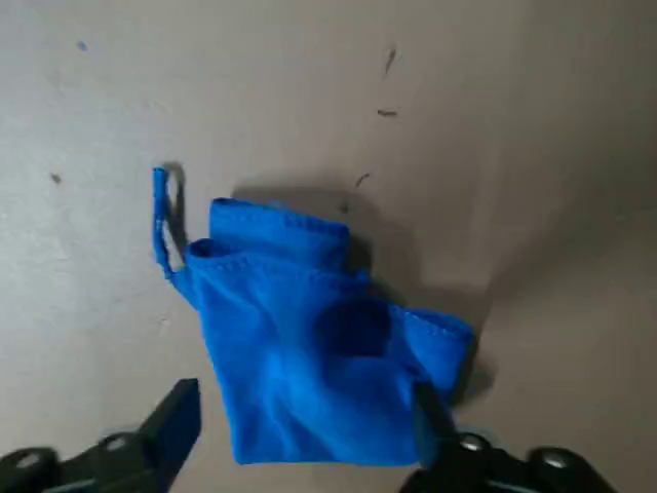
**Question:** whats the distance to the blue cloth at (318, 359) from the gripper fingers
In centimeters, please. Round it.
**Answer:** 1 cm.

